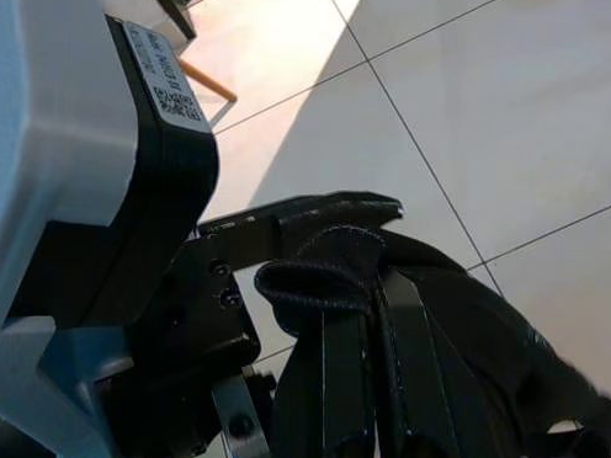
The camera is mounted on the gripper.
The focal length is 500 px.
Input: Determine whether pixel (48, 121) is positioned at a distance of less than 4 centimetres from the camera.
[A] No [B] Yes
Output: [A] No
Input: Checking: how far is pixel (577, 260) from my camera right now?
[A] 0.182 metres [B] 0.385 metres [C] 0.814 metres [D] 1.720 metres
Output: [C] 0.814 metres
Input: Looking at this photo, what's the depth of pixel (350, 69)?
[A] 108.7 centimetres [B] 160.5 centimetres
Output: [A] 108.7 centimetres
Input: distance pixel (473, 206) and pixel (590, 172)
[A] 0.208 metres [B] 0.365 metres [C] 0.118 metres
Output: [A] 0.208 metres
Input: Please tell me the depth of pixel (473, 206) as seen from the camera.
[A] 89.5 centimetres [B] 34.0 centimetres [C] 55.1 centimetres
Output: [A] 89.5 centimetres
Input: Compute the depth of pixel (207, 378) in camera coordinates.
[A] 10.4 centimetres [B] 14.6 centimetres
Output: [B] 14.6 centimetres
